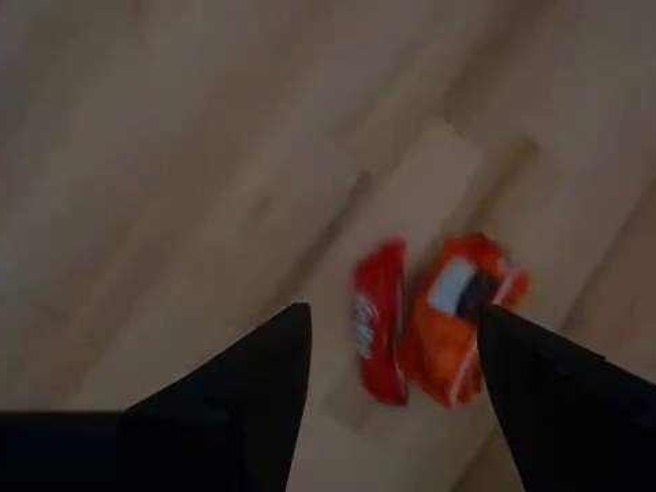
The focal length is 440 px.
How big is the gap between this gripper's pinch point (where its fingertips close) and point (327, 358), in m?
0.152

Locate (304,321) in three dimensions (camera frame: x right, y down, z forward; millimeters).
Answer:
(-5, 16, 96)

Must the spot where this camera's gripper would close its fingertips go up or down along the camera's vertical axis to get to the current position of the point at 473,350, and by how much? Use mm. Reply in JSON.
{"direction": "down", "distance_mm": 34}

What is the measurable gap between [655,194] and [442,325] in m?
0.164

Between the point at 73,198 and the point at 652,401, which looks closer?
the point at 652,401

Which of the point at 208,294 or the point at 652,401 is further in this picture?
the point at 208,294

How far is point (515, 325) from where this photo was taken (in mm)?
89

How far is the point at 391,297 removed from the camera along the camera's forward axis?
0.775ft

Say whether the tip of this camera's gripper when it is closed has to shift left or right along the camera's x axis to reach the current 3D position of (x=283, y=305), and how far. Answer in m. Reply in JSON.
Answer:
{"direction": "left", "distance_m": 0.043}

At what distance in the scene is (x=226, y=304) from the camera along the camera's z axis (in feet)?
0.832

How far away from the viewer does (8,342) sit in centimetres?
25.1

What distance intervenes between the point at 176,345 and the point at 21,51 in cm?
18.6

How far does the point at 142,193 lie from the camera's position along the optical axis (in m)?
0.256

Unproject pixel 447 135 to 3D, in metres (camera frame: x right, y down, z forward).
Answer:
(0.071, -0.066, 0.260)

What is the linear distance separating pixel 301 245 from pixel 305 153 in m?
0.053

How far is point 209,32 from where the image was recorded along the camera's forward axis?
26.2 cm

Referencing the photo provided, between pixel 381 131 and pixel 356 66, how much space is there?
42mm

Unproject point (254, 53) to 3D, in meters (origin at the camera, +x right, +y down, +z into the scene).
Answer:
(-0.042, -0.112, 0.261)

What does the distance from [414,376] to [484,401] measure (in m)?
0.049

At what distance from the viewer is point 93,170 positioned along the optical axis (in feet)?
0.843

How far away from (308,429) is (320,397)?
20 mm

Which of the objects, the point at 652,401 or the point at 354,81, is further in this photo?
the point at 354,81

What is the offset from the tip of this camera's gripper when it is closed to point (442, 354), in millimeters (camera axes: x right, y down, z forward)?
(41, 36, 117)

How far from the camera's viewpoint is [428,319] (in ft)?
0.748

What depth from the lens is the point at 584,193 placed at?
0.258 metres
